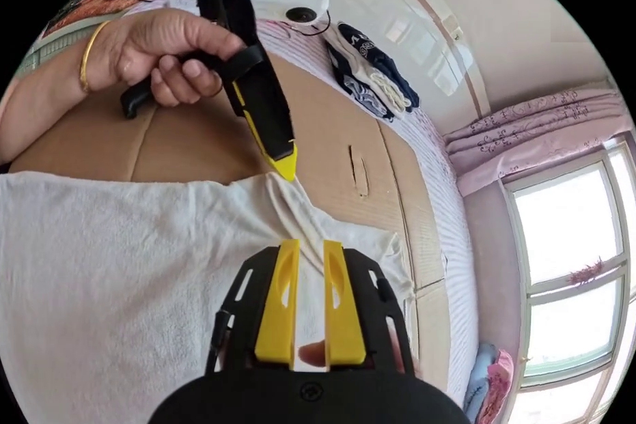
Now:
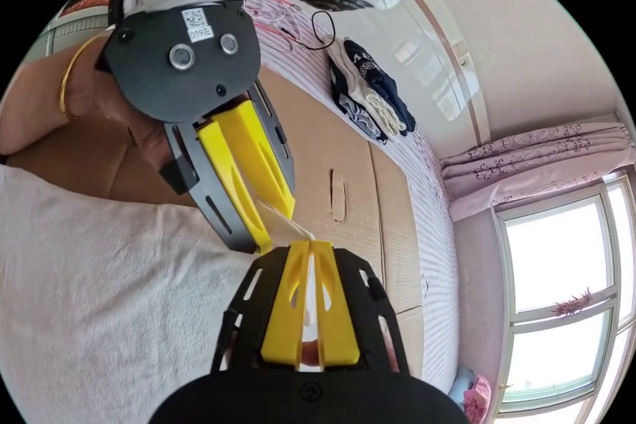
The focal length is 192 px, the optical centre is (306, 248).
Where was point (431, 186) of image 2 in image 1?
[438, 162]
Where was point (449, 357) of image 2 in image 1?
[471, 332]
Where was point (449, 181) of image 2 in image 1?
[455, 156]
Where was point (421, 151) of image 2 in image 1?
[424, 127]
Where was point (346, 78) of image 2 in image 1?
[347, 60]
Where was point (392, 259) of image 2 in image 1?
[414, 232]
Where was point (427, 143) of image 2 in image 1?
[429, 119]
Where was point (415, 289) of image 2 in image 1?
[437, 262]
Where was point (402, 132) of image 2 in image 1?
[408, 108]
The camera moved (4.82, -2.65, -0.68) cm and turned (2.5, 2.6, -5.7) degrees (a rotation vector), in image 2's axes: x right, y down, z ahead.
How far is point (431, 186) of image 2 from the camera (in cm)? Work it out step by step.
Same point in image 1: (438, 162)
Lens distortion: too large to triangulate
Depth by eye ≈ 128.5 cm
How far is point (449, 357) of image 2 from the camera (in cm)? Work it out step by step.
Same point in image 1: (471, 332)
Lens distortion: too large to triangulate
Depth by eye ≈ 120.2 cm
